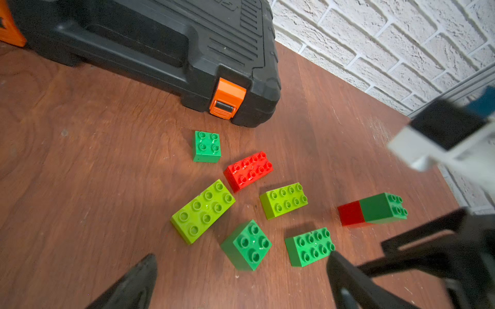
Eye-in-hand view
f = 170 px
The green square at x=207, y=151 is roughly 3.2 centimetres across.
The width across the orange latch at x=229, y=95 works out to 3.6 centimetres.
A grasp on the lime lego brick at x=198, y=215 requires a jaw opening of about 3.1 centimetres.
